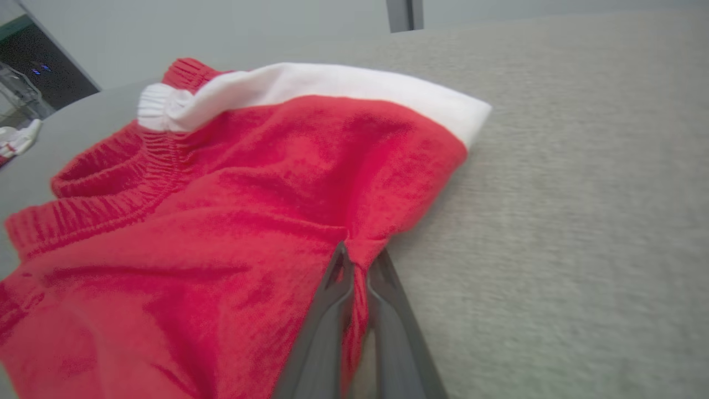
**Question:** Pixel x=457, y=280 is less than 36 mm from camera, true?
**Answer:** no

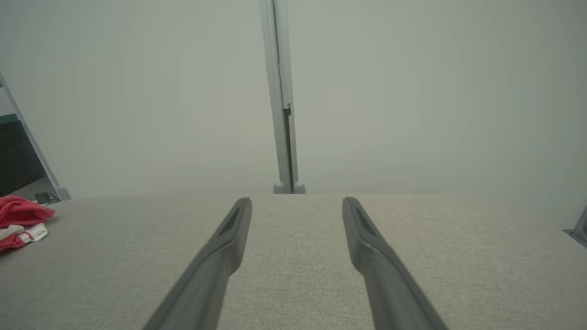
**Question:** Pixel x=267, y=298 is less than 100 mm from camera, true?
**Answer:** no

